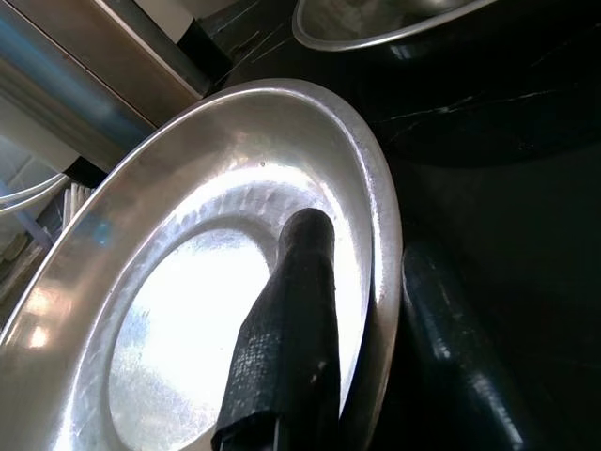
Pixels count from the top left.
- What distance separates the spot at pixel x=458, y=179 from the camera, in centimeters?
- about 12.2 cm
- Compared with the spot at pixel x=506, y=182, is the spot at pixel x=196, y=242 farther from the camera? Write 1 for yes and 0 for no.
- 1
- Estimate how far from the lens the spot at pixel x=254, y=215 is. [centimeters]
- about 16.2 cm
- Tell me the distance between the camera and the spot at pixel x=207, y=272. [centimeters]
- about 16.4 cm
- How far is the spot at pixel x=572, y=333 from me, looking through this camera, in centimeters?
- about 8.3 cm
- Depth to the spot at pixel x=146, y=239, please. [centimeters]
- about 20.8 cm
